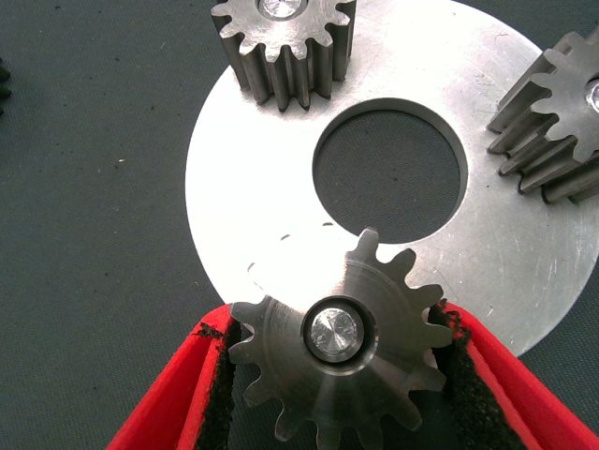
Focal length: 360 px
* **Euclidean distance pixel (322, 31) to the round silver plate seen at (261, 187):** 50 mm
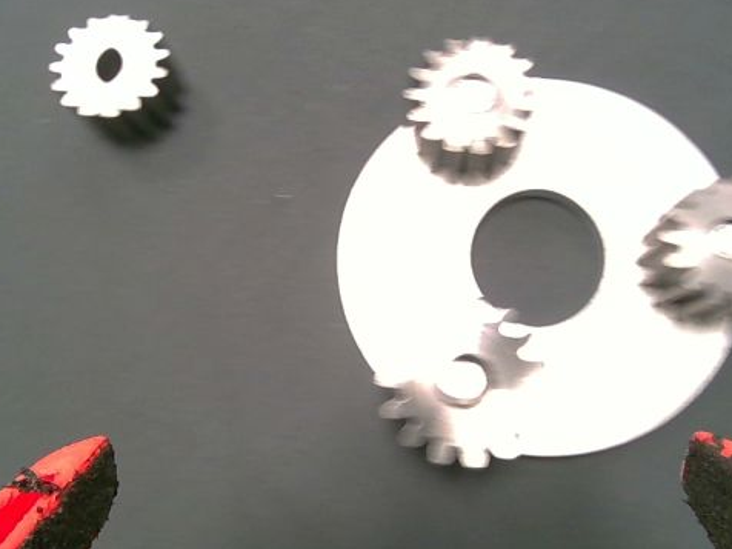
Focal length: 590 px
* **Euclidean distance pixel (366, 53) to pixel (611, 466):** 180 mm
